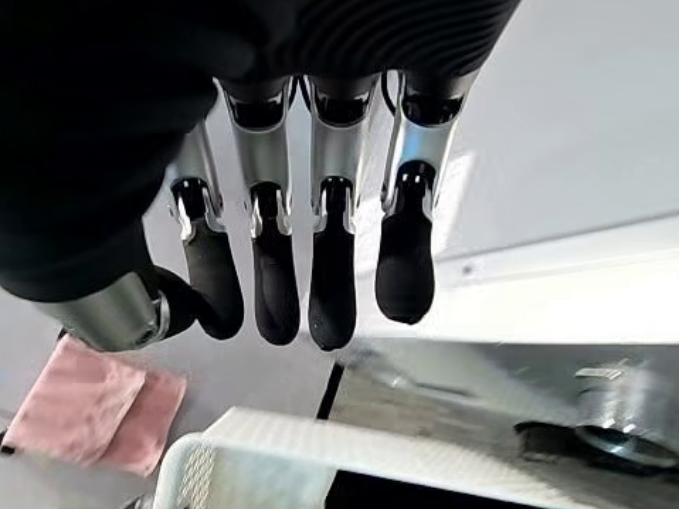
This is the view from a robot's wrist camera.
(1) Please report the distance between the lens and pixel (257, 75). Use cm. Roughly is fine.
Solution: Around 8 centimetres
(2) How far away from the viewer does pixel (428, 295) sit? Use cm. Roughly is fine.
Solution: Around 14 centimetres
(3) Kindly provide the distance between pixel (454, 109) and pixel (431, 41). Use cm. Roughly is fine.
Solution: Around 4 centimetres
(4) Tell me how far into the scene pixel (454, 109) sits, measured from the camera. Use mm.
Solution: Around 120 millimetres
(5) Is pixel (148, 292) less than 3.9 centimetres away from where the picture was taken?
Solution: No
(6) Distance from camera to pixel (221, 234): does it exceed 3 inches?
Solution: Yes
